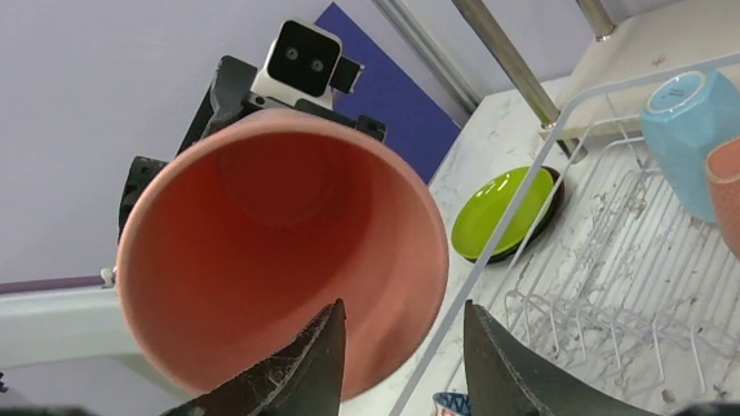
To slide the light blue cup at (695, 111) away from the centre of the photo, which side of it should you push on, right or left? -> left
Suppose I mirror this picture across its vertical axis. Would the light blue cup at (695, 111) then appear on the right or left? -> left
